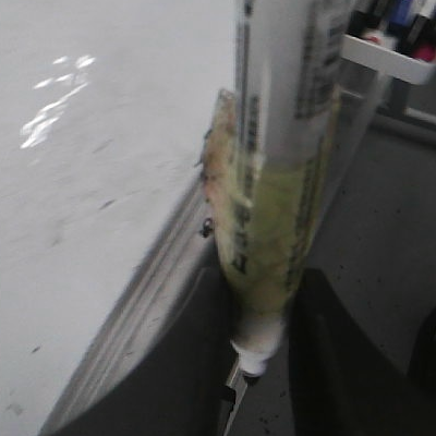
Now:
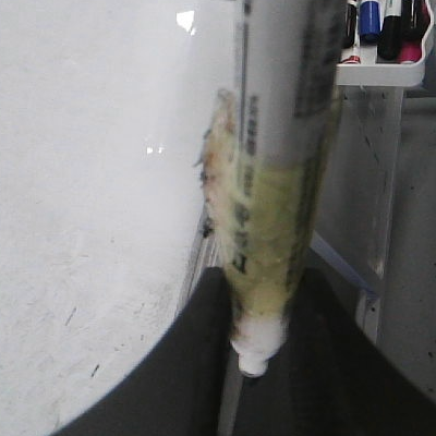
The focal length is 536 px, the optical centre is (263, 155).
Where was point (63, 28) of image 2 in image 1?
out of view
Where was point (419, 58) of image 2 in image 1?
[431, 60]
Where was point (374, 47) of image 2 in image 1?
[393, 38]
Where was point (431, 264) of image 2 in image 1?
[338, 264]
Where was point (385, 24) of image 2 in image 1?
[413, 19]
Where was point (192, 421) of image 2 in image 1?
on the gripper
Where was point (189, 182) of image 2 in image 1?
hidden
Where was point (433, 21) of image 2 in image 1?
out of view
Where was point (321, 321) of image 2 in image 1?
on the gripper
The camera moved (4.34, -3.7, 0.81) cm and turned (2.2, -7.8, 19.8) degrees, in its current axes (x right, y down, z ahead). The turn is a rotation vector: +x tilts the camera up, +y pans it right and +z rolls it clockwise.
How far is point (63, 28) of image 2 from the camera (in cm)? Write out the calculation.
Same point in image 1: out of view, so can't triangulate
Depth ≈ 20.5 cm
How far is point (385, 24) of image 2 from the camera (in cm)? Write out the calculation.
Same point in image 1: (413, 19)
Lens distortion: small
Without the rotation = (413, 19) rotated by (-2.2, 7.8, -19.8) degrees = (437, -22)
Disparity in x = 437 − 385 = 52 px
Pixels from centre = 437 − 263 = 174 px
Depth = (focal length × move right − pixels from centre × move ahead) / disparity = (536 × 4.34 − 174 × 0.81) / 52 = (2326.24 − 140.94) / 52 = 2185.3 / 52 = 42.0 cm
